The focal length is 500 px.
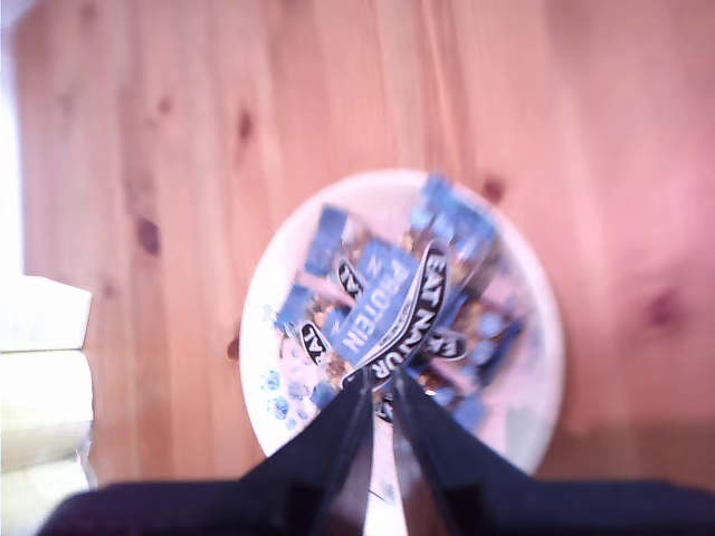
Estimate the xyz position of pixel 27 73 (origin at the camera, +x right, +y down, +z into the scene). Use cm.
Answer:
(-38.0, -22.6, 56.8)

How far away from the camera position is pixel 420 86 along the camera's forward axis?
299 millimetres

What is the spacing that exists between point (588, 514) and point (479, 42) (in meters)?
0.276

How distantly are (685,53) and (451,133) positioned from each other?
11.4 cm

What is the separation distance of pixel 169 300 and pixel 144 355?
5.6 cm

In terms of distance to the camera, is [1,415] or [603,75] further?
[1,415]

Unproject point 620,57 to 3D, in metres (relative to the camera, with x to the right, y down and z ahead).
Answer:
(0.121, -0.103, 0.242)

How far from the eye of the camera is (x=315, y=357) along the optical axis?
30.2 cm

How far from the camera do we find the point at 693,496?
0.055 metres

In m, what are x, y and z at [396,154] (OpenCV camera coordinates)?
(0.019, -0.073, 0.307)

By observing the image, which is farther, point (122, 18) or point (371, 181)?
point (122, 18)

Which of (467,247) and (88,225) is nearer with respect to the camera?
(467,247)

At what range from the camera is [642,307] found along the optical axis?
0.235m

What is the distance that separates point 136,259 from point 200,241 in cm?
8.3

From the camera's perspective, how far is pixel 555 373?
0.226 metres

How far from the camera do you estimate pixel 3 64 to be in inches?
23.21

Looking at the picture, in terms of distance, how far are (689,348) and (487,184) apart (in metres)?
0.123

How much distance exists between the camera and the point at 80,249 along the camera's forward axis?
49.2 cm

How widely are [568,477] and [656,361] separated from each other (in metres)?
0.071

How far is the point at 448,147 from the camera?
0.288m

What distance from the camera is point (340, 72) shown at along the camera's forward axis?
0.331m

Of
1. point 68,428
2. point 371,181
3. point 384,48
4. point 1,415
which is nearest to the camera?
point 371,181

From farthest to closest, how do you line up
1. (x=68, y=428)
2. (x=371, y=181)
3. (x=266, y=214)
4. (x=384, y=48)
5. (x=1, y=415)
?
1. (x=68, y=428)
2. (x=1, y=415)
3. (x=266, y=214)
4. (x=384, y=48)
5. (x=371, y=181)
